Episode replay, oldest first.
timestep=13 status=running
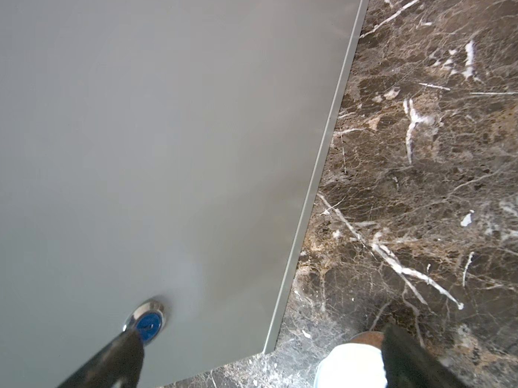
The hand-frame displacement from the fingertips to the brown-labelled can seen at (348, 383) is 6.5 centimetres to the right, 10.5 centimetres down and 4.3 centimetres forward.
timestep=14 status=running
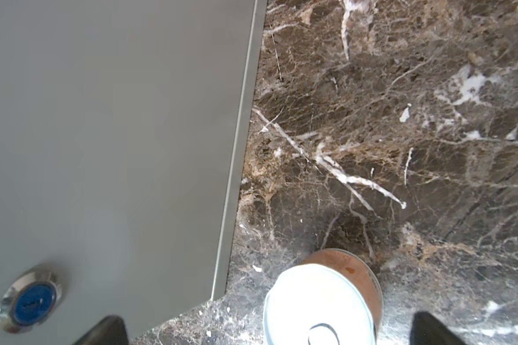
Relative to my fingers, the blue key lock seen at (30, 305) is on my left.
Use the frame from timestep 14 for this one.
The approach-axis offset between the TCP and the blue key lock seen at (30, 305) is 3.2 centimetres.
